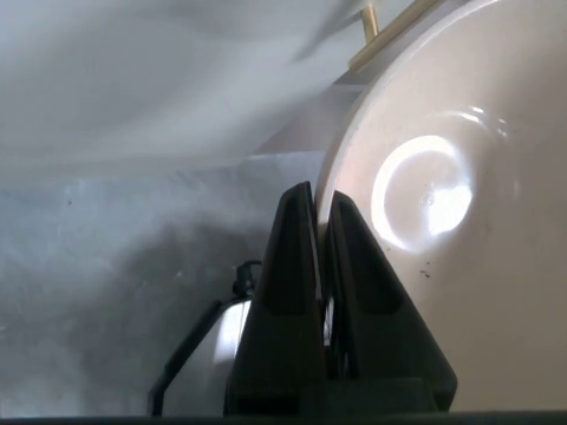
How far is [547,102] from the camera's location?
0.477ft

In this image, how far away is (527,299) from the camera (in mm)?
160

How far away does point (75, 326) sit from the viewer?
675 millimetres

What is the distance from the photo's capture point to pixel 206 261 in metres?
0.762

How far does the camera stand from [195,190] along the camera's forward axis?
0.753 metres

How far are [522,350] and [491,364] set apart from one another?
1.4 cm

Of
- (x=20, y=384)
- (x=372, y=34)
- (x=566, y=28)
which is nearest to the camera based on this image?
(x=566, y=28)

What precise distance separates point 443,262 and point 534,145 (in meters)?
0.061

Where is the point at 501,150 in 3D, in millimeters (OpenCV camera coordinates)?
(92, -26, 161)

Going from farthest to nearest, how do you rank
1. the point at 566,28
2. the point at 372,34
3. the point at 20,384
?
the point at 20,384, the point at 372,34, the point at 566,28

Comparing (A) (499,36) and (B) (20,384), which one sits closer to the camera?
(A) (499,36)

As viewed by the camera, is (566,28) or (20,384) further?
(20,384)

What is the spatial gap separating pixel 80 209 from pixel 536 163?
694 mm

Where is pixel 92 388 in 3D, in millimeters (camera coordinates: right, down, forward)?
(-345, 319, 689)

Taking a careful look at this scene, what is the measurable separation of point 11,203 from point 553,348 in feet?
2.443

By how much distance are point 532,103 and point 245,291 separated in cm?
48.5

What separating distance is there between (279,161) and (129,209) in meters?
0.313

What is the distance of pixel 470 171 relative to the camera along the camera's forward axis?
166 mm

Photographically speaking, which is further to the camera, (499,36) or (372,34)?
(372,34)

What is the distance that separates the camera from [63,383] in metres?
0.670

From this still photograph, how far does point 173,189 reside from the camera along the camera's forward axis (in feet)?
2.417

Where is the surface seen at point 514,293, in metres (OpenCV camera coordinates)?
(0.099, 0.035, 0.162)

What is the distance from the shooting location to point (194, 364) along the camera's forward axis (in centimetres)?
52.3
